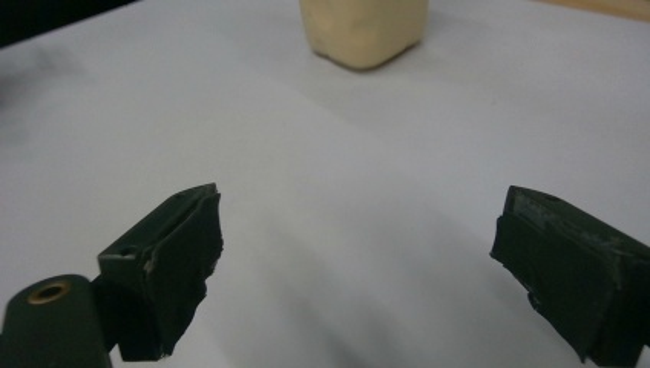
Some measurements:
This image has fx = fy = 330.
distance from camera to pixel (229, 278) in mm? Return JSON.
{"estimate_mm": 161}

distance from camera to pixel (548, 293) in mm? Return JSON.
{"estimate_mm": 75}

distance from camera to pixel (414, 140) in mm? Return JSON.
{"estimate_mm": 208}

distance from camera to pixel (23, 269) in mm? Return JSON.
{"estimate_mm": 180}

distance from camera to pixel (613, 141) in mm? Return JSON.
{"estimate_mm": 186}

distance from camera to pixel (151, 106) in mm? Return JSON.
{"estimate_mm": 275}

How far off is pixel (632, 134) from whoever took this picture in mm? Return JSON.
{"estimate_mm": 188}

